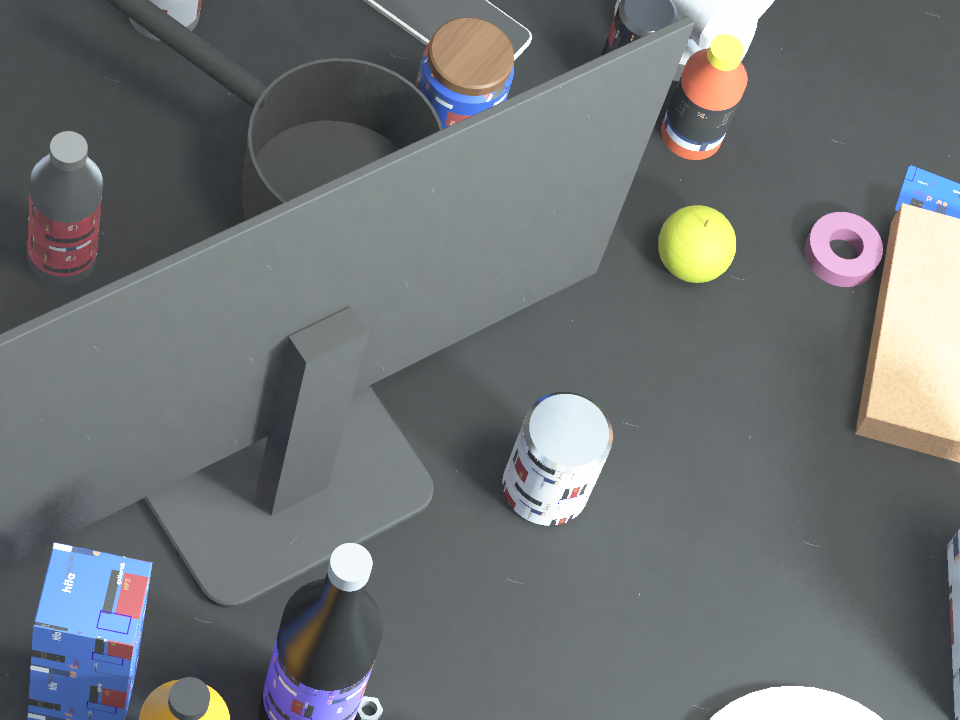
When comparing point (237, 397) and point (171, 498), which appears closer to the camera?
point (237, 397)

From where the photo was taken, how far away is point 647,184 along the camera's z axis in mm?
2553

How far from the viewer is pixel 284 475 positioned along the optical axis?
2.265 meters

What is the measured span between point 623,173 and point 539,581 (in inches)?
14.21

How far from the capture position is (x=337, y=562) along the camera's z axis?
1.998 metres

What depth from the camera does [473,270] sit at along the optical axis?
2.208 meters

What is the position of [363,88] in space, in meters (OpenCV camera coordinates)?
(-0.102, -0.238, 2.481)

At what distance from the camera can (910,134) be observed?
2.627 meters

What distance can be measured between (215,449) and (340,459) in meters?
0.178

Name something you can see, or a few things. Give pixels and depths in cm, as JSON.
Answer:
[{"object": "nut", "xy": [372, 703], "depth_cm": 226.8}, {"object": "bottle", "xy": [64, 212], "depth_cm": 230.4}]

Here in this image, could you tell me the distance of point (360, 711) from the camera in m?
2.259

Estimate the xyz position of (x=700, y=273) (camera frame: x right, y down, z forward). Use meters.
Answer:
(0.193, -0.076, 2.473)

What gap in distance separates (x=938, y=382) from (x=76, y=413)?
826 mm

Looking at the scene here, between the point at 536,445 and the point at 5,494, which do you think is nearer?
the point at 5,494

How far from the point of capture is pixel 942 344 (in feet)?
8.141

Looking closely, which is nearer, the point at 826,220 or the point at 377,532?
the point at 377,532

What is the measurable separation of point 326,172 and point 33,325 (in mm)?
683

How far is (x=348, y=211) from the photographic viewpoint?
1979mm
